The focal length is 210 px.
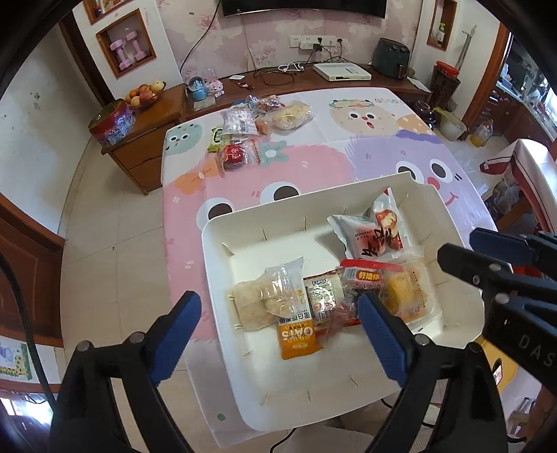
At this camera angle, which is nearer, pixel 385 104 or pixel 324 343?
pixel 324 343

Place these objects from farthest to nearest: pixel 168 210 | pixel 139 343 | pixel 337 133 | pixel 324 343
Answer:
pixel 337 133, pixel 168 210, pixel 324 343, pixel 139 343

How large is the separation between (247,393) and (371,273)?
0.203 m

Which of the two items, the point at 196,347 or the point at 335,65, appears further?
the point at 335,65

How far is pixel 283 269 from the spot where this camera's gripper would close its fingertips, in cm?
11.7

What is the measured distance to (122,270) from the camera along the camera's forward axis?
3.320 feet

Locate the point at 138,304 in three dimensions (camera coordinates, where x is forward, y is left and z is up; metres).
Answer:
(0.929, 0.739, -0.363)

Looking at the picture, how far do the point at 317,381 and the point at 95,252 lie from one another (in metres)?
1.558

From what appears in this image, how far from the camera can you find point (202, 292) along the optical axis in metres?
0.293

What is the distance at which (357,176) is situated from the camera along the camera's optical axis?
1.152 feet

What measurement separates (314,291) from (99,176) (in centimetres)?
208.6

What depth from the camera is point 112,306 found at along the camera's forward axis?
92.6 centimetres

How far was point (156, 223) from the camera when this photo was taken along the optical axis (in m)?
1.115

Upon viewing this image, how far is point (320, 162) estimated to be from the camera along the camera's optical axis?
0.368m

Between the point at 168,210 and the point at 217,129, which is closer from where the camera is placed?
the point at 168,210

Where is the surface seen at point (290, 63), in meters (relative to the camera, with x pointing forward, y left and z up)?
(1.121, -0.089, 1.192)

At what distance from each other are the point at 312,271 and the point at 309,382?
15.4cm

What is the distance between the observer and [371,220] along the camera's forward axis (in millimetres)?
265

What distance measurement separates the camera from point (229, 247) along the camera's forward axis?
0.291m

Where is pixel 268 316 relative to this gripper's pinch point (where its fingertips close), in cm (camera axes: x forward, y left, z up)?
(11.2, 1.0, -6.1)

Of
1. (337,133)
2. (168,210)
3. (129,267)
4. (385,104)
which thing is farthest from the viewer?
(129,267)

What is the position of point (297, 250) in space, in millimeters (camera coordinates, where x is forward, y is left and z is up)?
(303, -28, -20)

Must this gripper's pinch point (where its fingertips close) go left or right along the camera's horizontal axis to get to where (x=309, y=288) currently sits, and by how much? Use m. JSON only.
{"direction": "right", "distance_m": 0.042}

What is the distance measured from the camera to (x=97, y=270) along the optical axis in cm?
102.2

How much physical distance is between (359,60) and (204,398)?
76.62 inches

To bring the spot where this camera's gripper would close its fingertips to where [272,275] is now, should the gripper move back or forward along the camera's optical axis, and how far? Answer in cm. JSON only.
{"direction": "forward", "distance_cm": 11.1}

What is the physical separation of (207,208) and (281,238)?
0.139 metres
